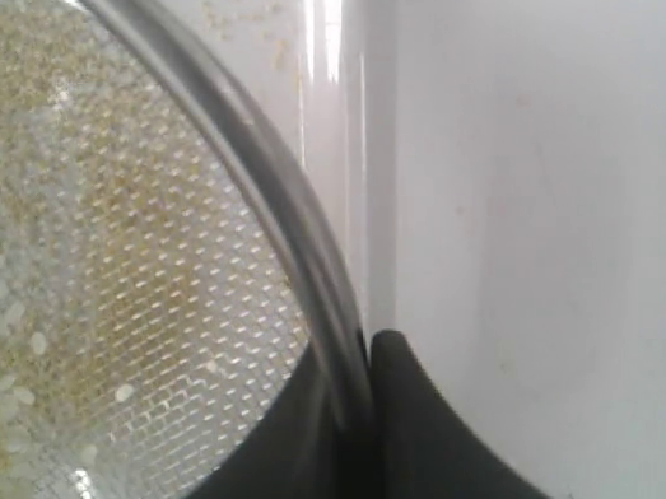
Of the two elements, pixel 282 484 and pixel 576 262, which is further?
pixel 576 262

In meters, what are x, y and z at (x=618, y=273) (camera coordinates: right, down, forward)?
(0.077, 0.006, 0.169)

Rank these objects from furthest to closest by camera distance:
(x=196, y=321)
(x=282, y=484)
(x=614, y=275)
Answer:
(x=614, y=275)
(x=196, y=321)
(x=282, y=484)

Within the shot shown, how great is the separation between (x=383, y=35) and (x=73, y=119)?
0.263 ft

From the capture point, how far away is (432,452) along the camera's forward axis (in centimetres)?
8.1

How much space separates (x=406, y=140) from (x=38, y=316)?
0.335ft

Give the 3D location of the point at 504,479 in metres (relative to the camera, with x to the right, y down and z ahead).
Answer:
(0.020, 0.027, 0.075)

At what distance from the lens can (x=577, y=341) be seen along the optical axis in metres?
0.174

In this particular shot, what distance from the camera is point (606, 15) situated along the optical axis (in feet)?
0.515

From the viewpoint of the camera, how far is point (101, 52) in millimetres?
136

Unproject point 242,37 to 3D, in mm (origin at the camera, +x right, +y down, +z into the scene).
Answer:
(-24, -57, 168)

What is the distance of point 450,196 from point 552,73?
0.041 meters

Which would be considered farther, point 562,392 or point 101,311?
point 562,392

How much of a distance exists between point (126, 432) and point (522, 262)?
111mm

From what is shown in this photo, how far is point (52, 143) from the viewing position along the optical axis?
144mm

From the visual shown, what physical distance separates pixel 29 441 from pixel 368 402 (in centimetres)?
10.1

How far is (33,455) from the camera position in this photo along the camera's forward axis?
157 mm

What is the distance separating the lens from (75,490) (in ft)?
0.515

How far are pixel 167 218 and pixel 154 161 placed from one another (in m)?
0.013

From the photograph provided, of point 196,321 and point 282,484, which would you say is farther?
point 196,321

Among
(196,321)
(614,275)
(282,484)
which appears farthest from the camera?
(614,275)

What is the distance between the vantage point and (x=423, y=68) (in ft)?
0.543

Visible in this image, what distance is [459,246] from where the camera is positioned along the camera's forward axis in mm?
174
